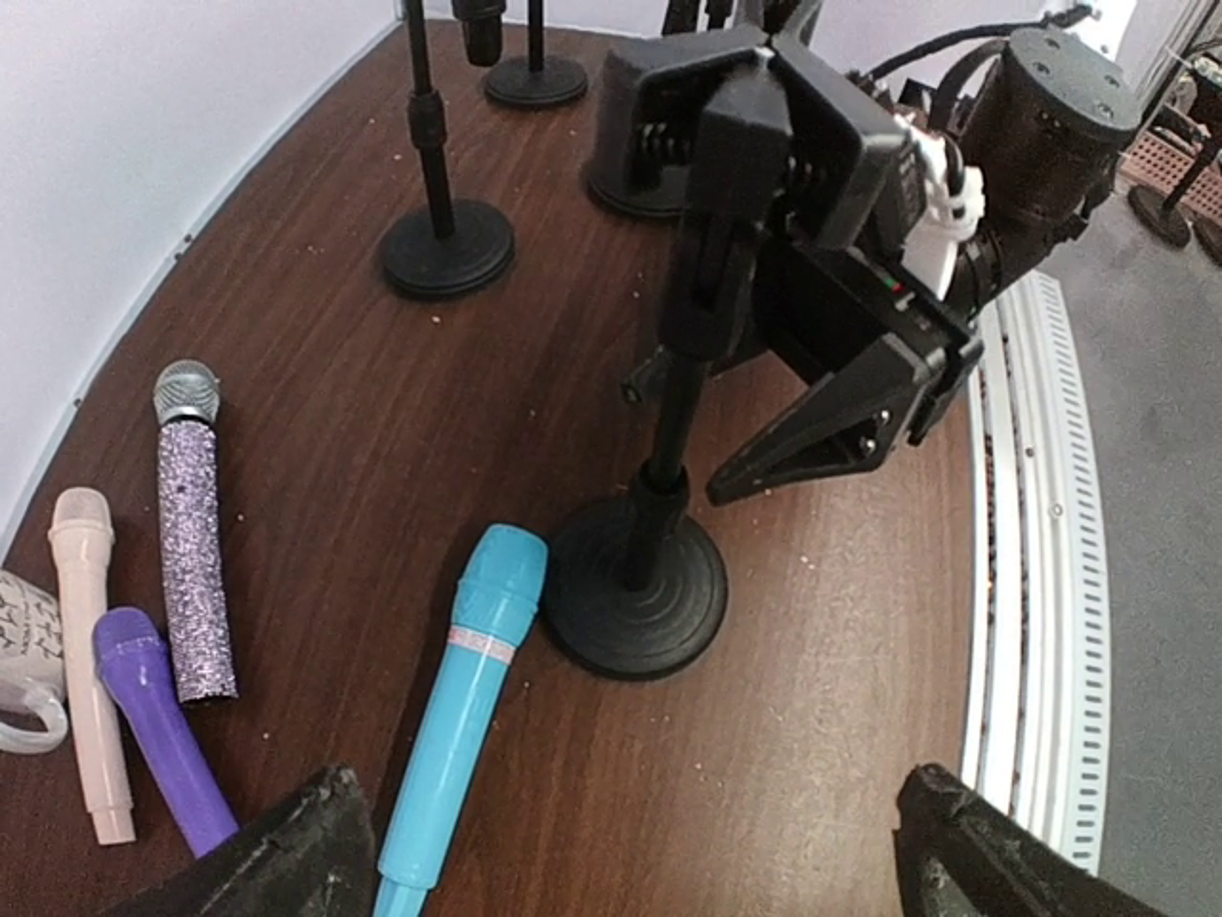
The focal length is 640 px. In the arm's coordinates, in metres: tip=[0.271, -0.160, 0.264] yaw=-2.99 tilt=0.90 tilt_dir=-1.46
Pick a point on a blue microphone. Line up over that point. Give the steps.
Blue microphone: at (503, 581)
Going straight down, the gripper lands at: (609, 791)
Offset right in the image ≈ -0.059 m
Offset up in the image ≈ 0.106 m
Image right, in the arm's axes = (cos(yaw), sin(yaw)) = (cos(-2.99), sin(-2.99)) = (-0.989, -0.151)
Image up, in the arm's axes = (-sin(yaw), cos(yaw)) = (0.151, -0.989)
Move = offset right * image right + offset up * image up = -0.059 * (-0.989, -0.151) + 0.106 * (0.151, -0.989) = (0.074, -0.096) m
New position = tip + move = (0.271, -0.160) + (0.074, -0.096) = (0.345, -0.256) m
Distance to move = sqrt(0.074^2 + (-0.096)^2) = 0.121 m
Lined up before moving (within 0.02 m)? 0.121 >= 0.02, so no
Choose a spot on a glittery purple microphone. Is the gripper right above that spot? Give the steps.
Glittery purple microphone: at (188, 390)
Going straight down, the gripper lands at: (609, 791)
Offset right in the image ≈ -0.293 m
Offset up in the image ≈ 0.221 m
Image right, in the arm's axes = (cos(yaw), sin(yaw)) = (cos(-2.99), sin(-2.99)) = (-0.989, -0.151)
Image up, in the arm's axes = (-sin(yaw), cos(yaw)) = (0.151, -0.989)
Move = offset right * image right + offset up * image up = -0.293 * (-0.989, -0.151) + 0.221 * (0.151, -0.989) = (0.323, -0.174) m
New position = tip + move = (0.271, -0.160) + (0.323, -0.174) = (0.594, -0.334) m
Distance to move = sqrt(0.323^2 + (-0.174)^2) = 0.367 m
Lined up (within 0.02 m)? 0.367 >= 0.02, so no
